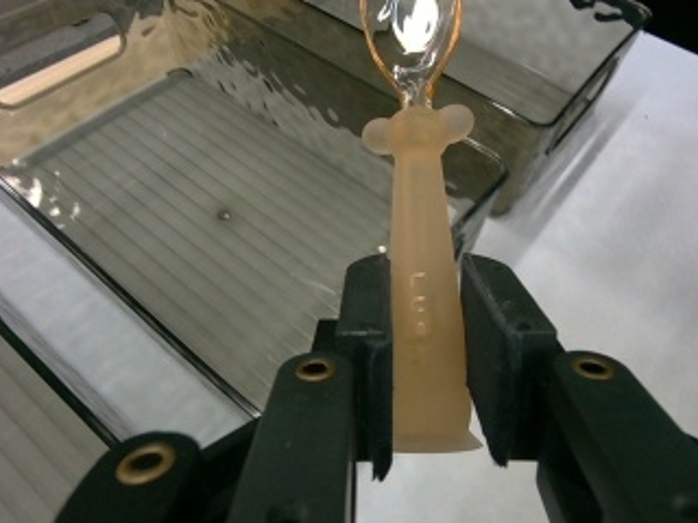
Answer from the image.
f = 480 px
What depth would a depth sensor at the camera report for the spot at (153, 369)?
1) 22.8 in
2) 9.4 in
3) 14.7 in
2)
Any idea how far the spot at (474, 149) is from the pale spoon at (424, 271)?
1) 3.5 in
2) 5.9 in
2)
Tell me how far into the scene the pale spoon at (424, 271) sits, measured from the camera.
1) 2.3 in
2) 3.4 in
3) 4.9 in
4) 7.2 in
2)
